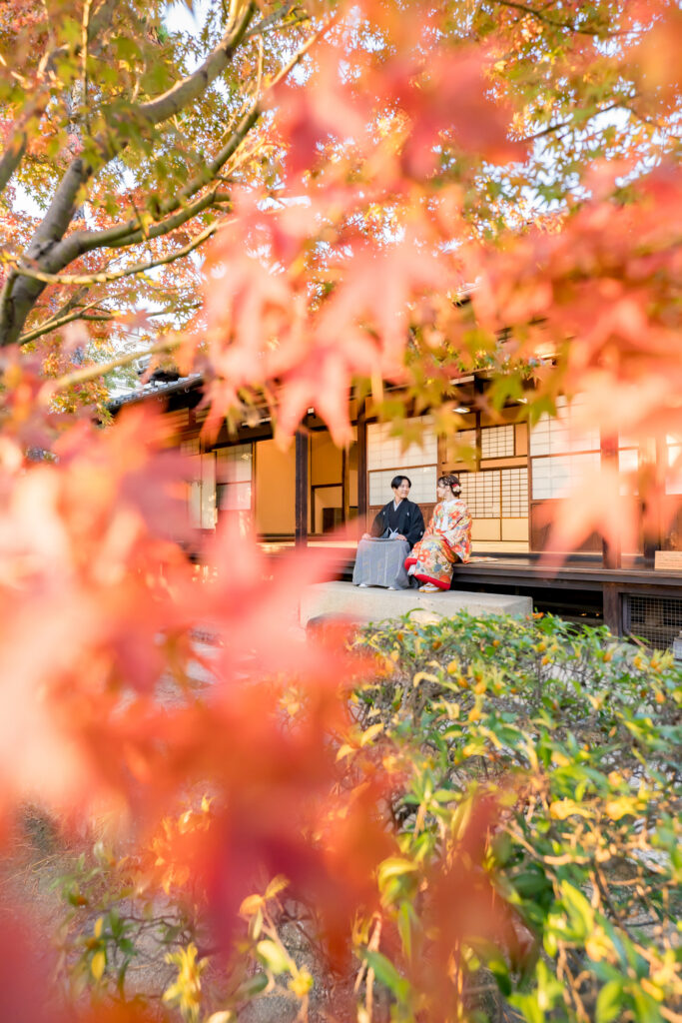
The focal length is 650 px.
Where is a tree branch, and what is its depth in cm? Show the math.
Location: (117, 272)
Edges: (18, 274), (217, 229)
Size in pixels = √((217 - 18)² + (274 - 229)²) = 204 px
True size ≈ 100.3 cm
Depth = focal length · true size / size in pixels = 650 · 100.3 / 204 = 319.6 cm
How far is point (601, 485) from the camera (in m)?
1.67
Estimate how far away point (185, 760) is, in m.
1.70
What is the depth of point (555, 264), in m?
1.79
